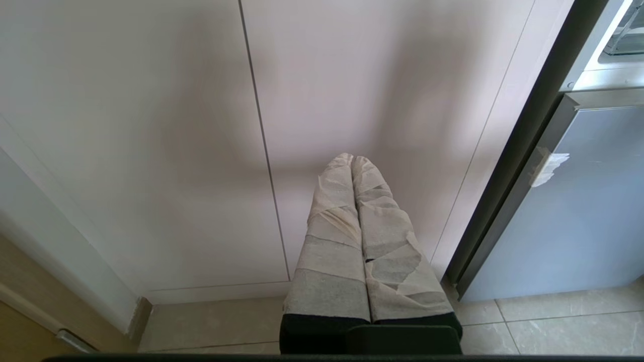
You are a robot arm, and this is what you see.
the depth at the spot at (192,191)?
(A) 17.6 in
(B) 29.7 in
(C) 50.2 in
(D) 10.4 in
B
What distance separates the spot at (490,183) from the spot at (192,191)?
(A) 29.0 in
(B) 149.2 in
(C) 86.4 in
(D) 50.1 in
A
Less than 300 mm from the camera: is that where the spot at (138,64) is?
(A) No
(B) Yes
A
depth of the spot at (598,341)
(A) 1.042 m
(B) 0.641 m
A
